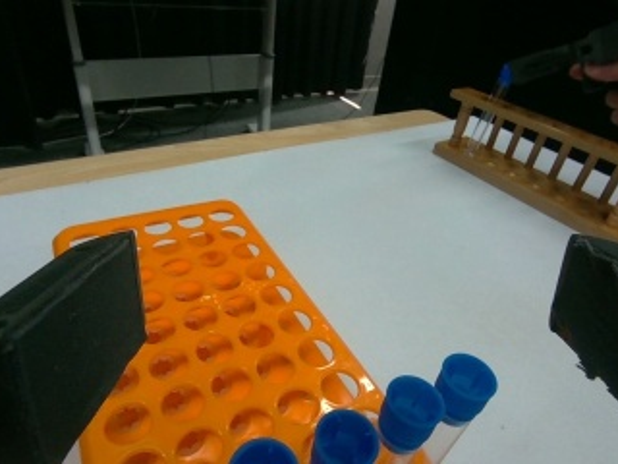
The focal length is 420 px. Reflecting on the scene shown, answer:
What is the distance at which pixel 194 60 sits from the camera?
66.51 inches

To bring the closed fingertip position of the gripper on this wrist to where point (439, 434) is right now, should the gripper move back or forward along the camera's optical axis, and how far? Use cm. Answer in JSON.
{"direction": "forward", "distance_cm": 2.3}

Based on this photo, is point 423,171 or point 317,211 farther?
point 423,171

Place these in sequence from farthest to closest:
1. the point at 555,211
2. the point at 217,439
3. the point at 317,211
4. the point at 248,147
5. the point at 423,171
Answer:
the point at 248,147
the point at 423,171
the point at 555,211
the point at 317,211
the point at 217,439

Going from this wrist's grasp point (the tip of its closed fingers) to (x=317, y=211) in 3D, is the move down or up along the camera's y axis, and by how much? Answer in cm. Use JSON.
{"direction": "up", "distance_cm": 2.8}

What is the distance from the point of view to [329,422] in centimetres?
10.8

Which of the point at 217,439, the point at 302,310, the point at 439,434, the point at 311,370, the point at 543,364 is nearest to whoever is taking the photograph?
the point at 439,434

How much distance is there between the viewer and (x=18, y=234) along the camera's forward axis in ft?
1.091

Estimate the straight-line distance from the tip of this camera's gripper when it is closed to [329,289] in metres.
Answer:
0.213

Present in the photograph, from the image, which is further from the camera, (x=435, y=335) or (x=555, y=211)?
(x=555, y=211)

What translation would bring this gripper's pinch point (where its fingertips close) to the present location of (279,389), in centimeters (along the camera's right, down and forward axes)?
(-2.3, 6.4, 7.7)

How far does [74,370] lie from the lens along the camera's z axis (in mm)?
66

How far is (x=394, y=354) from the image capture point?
27.8 centimetres

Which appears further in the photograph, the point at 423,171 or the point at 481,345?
the point at 423,171

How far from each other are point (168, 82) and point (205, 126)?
0.414 metres

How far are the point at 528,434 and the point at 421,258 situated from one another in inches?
6.31

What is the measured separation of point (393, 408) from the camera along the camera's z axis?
114 millimetres

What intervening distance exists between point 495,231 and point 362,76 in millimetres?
2583

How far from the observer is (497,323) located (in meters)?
0.312

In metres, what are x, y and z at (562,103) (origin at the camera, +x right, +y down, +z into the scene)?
(0.637, -0.322, 1.047)

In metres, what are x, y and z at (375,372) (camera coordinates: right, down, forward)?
(0.042, 0.088, 0.264)

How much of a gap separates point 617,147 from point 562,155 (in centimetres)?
7.4

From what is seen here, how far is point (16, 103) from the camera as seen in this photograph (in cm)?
140.2

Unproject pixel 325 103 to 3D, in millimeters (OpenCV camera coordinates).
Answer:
(102, -800, 2615)

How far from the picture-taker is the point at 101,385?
74 millimetres

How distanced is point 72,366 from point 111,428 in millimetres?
126

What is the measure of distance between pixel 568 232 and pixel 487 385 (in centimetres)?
37.7
